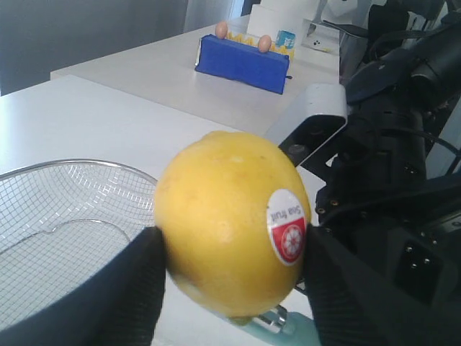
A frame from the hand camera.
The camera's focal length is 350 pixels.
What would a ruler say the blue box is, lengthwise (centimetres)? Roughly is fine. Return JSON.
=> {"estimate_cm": 28}
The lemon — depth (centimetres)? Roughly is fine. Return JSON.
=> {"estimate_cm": 10}
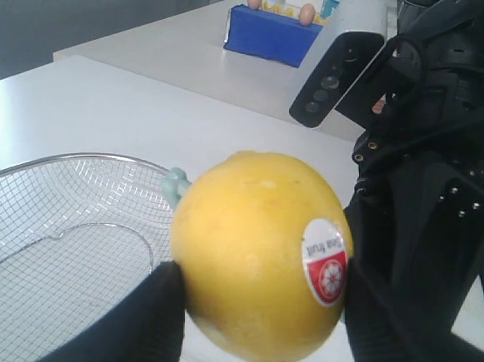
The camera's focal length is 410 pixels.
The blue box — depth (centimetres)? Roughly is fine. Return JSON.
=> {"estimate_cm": 106}
